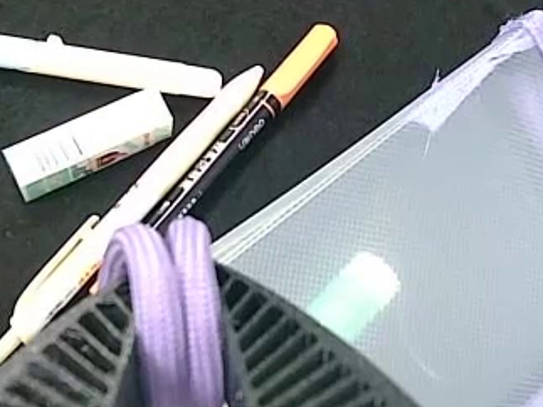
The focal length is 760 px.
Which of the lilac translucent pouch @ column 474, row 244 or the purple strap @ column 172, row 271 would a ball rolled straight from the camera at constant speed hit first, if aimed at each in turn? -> the purple strap
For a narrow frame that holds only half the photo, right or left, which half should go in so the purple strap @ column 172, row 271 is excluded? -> right
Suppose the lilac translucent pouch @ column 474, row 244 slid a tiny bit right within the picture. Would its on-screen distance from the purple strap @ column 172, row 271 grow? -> yes
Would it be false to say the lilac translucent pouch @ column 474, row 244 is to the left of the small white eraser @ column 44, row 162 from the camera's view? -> yes
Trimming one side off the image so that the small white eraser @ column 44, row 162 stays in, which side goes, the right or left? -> right
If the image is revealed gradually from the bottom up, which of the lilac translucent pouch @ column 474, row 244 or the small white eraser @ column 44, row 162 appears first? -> the lilac translucent pouch
